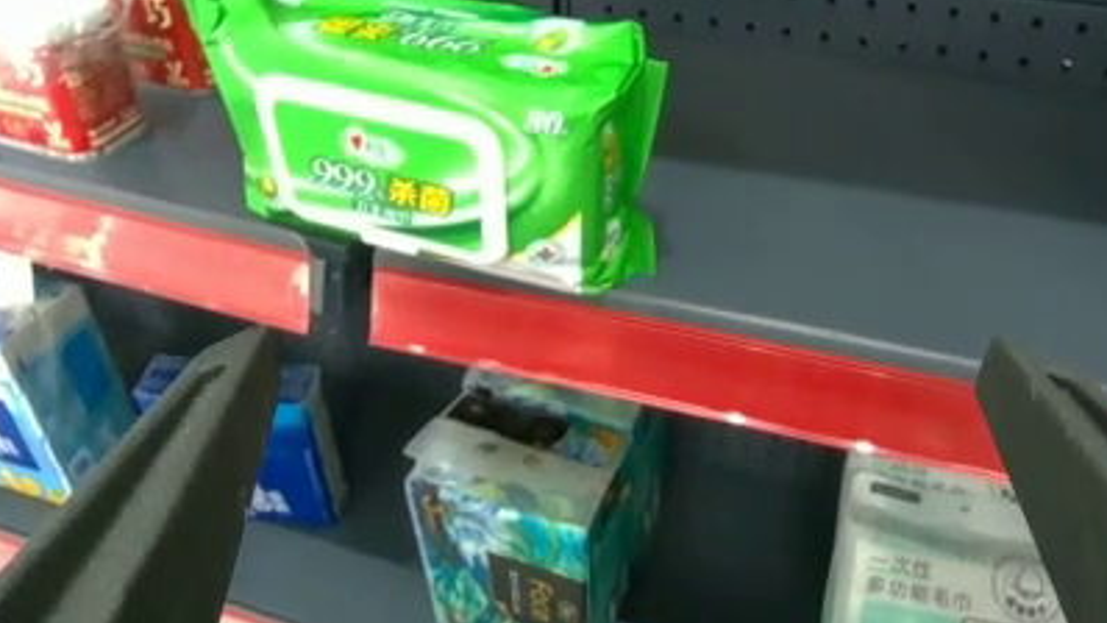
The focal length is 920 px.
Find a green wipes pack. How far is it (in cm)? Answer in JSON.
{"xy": [446, 115], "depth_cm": 35.9}
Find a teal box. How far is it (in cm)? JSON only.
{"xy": [6, 365], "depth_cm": 72.2}
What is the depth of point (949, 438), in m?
0.380
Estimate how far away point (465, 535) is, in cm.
62.9
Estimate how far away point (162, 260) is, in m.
0.468
